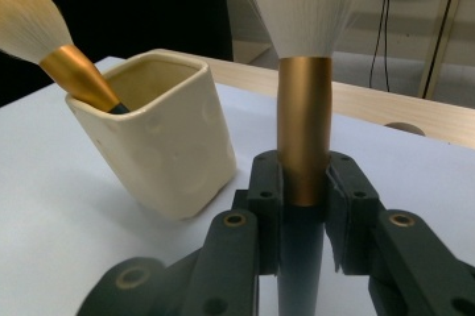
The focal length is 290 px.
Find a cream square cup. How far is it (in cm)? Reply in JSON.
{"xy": [164, 146], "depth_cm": 18.7}
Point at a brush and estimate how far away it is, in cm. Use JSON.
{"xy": [33, 37], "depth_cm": 16.6}
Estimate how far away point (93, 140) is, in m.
0.21
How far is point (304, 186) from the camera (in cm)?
8.1
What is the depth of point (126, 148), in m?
0.18
